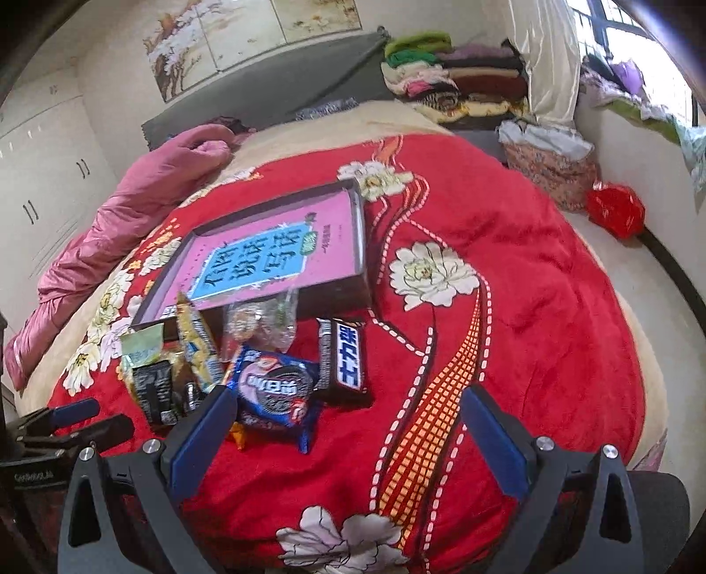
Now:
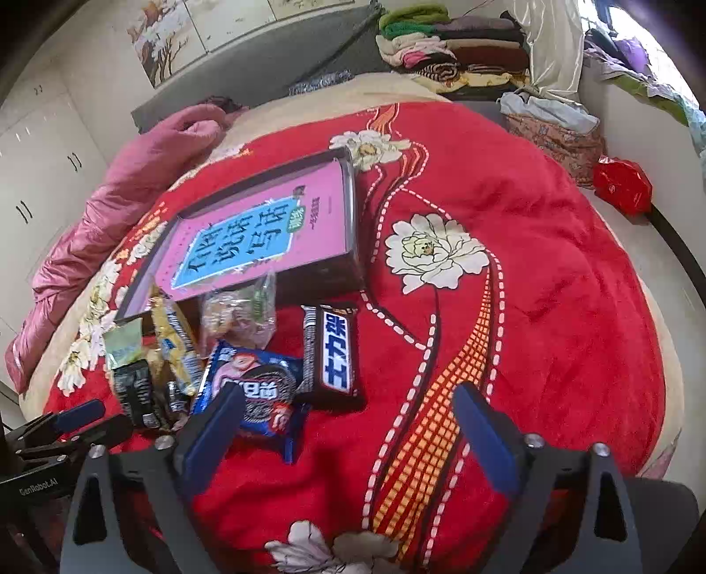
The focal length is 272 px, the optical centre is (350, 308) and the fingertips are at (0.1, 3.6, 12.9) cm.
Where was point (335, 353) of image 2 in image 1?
[348, 357]
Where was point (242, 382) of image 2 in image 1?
[265, 380]
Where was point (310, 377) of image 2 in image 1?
[327, 376]
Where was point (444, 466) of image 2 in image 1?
[441, 452]
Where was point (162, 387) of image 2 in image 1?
[180, 388]
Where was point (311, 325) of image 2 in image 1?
[326, 334]
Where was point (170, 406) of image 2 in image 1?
[188, 405]
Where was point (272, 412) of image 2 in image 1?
[292, 406]
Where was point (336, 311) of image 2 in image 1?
[348, 324]
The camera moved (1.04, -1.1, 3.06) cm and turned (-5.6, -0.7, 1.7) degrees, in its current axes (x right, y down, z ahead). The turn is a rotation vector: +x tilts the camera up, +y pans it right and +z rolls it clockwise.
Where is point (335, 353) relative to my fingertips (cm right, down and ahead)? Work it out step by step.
Same point in image 1: (348, 357)
Lens distortion: small
With the camera's turn undone = (348, 357) rotated by (5.6, 0.7, -1.7) degrees = (352, 330)
Parallax in y = 330 - 353 = -23 px
Pixels from centre = 330 - 308 = 22 px
Depth = (focal length * move down - pixels from centre * move ahead) / parallax = (272 * (-1.1) - 22 * 3.06) / (-23) = (-299.2 - 67.32) / (-23) = -366.52 / (-23) = 15.9 cm
Right of the camera = (x - centre x) * depth / focal length = (335 - 350) * 15.9 / 272 = -0.9 cm
Down from the camera = (y - centre y) * depth / focal length = (353 - 308) * 15.9 / 272 = 2.6 cm
Offset = (right, down, depth) - fingertips = (-0.9, 2.6, 15.9) - (0.1, 3.6, 12.9) = (-1.0, -1.0, 3.0) cm
Between the fingers? no
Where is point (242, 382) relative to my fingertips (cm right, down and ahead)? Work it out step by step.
Same point in image 1: (265, 380)
Lens distortion: too large to triangulate
Depth by eye ≈ 14.9 cm
Right of the camera ≈ -6.5 cm
Down from the camera ≈ 4.4 cm
Offset = (right, down, depth) - fingertips = (-6.5, 4.4, 14.9) - (0.1, 3.6, 12.9) = (-6.6, 0.8, 2.0) cm
Between the fingers? no
